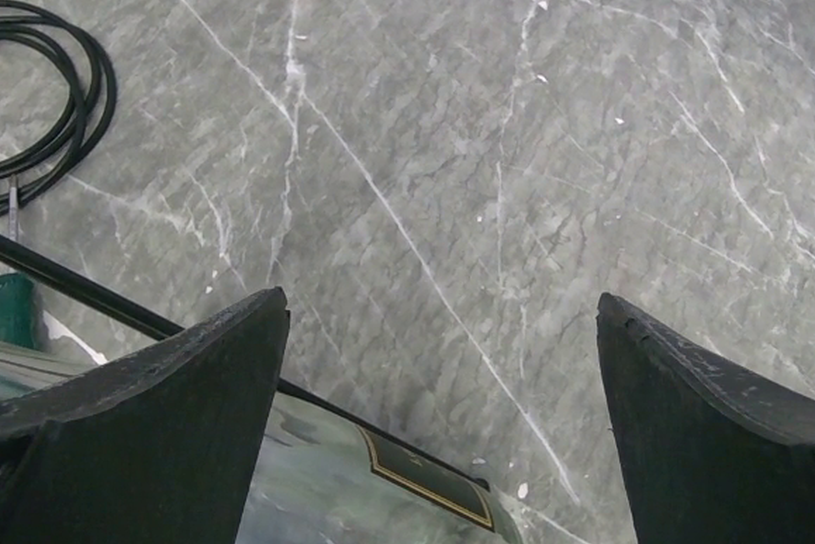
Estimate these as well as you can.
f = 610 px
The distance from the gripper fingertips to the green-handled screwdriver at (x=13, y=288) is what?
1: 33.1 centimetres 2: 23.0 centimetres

1

